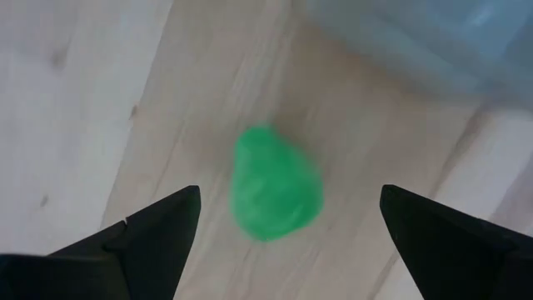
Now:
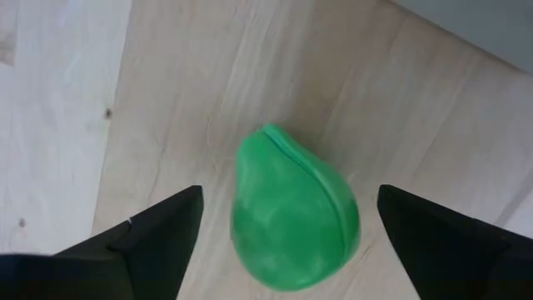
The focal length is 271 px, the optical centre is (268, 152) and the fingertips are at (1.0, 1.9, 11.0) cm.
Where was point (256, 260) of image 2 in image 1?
[249, 214]
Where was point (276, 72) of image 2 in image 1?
[264, 89]
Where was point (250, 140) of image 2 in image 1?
[243, 138]
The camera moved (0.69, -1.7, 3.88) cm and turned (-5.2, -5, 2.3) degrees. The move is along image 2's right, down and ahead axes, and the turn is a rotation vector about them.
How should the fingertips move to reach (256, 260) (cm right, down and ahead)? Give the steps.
Match in image 1: (249, 214)
Lens distortion: small
With the camera's turn undone = (249, 214) rotated by (5.2, 5, -2.3) degrees = (275, 189)
Shift in y = 189 - 260 = -71 px
Pixels from centre = 189 - 152 = 37 px
Depth = (focal length * move down - pixels from centre * move ahead) / shift = (271 * (-1.7) - 37 * 3.88) / (-71) = (-460.7 - 143.56) / (-71) = -604.26 / (-71) = 8.5 cm
Right of the camera = (x - centre x) * depth / focal length = (256 - 268) * 8.5 / 271 = -0.4 cm
Down from the camera = (y - centre y) * depth / focal length = (260 - 152) * 8.5 / 271 = 3.4 cm
Offset = (right, down, depth) - fingertips = (-0.4, 3.4, 8.5) - (1.0, 1.9, 11.0) = (-1.4, 1.5, -2.5) cm
Is that point where the fingertips would close? maybe
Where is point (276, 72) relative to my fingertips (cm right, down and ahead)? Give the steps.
Match in image 1: (264, 89)
Lens distortion: small
With the camera's turn undone = (264, 89) rotated by (5.2, 5, -2.3) degrees = (285, 62)
Shift in y = 62 - 72 = -10 px
Pixels from centre = 62 - 152 = -90 px
Depth = (focal length * move down - pixels from centre * move ahead) / shift = (271 * (-1.7) - (-90) * 3.88) / (-10) = (-460.7 - (-349.2)) / (-10) = -111.5 / (-10) = 11.2 cm
Right of the camera = (x - centre x) * depth / focal length = (276 - 268) * 11.2 / 271 = 0.3 cm
Down from the camera = (y - centre y) * depth / focal length = (72 - 152) * 11.2 / 271 = -3.3 cm
Offset = (right, down, depth) - fingertips = (0.3, -3.3, 11.2) - (1.0, 1.9, 11.0) = (-0.7, -5.2, 0.2) cm
Is that point where the fingertips would close? no
